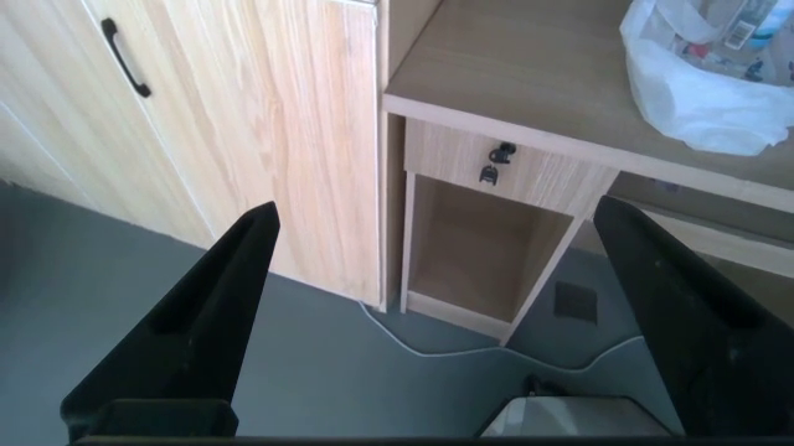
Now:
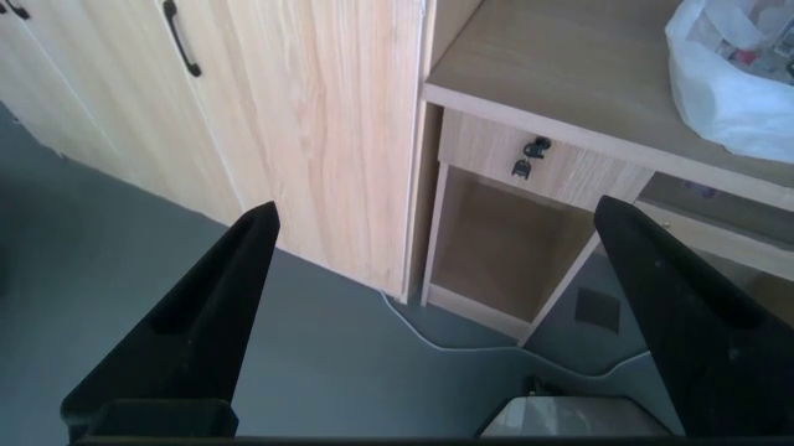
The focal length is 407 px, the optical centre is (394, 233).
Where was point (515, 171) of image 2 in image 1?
[482, 177]
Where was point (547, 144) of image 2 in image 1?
[512, 149]
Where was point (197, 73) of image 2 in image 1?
[146, 93]
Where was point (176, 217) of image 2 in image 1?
[141, 240]
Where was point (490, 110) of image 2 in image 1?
[452, 118]
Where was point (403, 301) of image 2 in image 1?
[383, 310]
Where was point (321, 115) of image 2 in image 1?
[281, 131]
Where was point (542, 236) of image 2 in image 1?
[517, 234]
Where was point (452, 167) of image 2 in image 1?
[419, 176]
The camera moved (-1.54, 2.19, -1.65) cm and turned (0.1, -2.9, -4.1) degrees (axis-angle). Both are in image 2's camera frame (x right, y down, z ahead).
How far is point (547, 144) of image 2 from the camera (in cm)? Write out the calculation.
Match in image 1: (512, 149)
Lens distortion: small
Without the rotation = (512, 149) rotated by (-0.1, 2.9, 4.1) degrees = (540, 158)
Parallax in y = 158 - 144 = 14 px
Pixels from centre = 158 - 233 = -75 px
Depth = (focal length * move down - pixels from centre * move ahead) / parallax = (407 * 2.19 - (-75) * (-1.65)) / 14 = (891.33 - 123.75) / 14 = 767.58 / 14 = 54.8 cm
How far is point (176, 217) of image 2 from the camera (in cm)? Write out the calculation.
Match in image 1: (141, 240)
Lens distortion: small
Without the rotation = (141, 240) rotated by (-0.1, 2.9, 4.1) degrees = (169, 224)
Parallax in x = 169 - 176 = -7 px, too small to triangulate
Depth ≈ 129.8 cm
